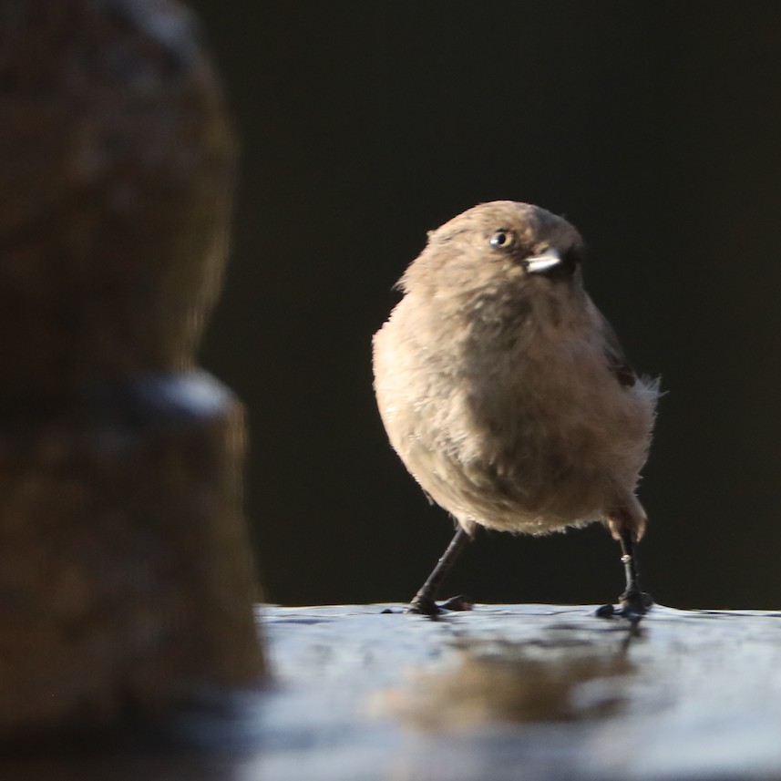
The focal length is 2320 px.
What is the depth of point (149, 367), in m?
0.26
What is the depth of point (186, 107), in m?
0.26
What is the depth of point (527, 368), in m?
0.36
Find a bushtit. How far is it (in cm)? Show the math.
Position in the image: (514, 388)
Opposite edges: (458, 218), (600, 611)
Span in pixels = √((600 - 458)² + (611 - 218)²) = 418 px
Real span ≈ 6.7 cm
Depth = focal length · real span / span in pixels = 2320 · 6.7 / 418 = 37.2 cm
